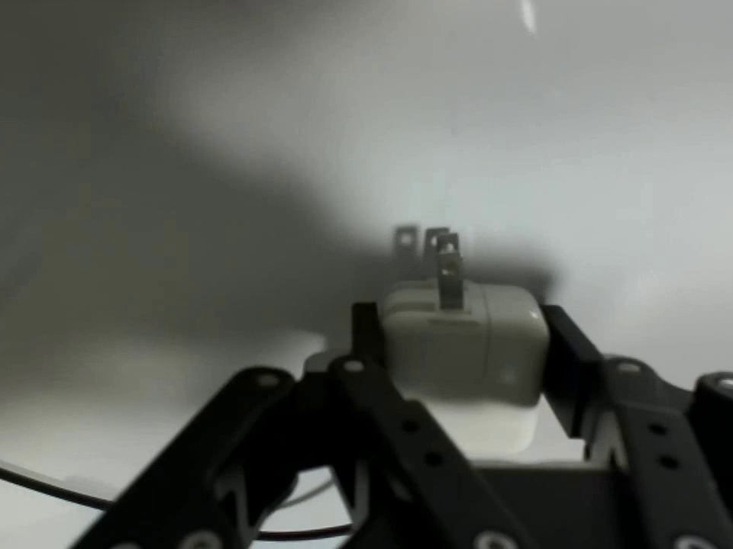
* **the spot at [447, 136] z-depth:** 14.9 cm
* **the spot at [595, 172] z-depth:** 15.4 cm
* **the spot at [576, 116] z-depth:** 14.5 cm
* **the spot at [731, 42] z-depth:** 13.3 cm
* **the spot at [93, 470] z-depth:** 24.1 cm
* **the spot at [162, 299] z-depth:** 18.5 cm
